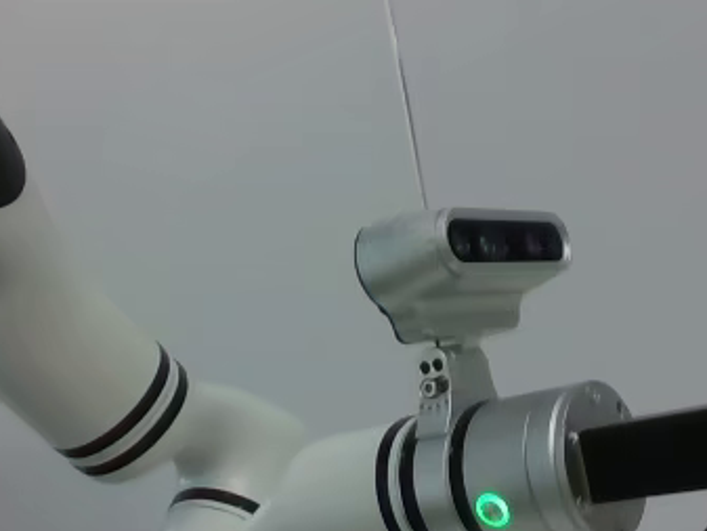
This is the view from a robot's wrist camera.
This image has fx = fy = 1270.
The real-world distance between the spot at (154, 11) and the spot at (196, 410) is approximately three hundred twenty millimetres.
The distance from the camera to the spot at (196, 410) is five hundred seventy-eight millimetres.
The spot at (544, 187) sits eight hundred ten millimetres from the camera.
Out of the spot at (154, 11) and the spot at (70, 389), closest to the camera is the spot at (70, 389).
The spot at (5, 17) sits seven hundred ninety-eight millimetres from the camera.
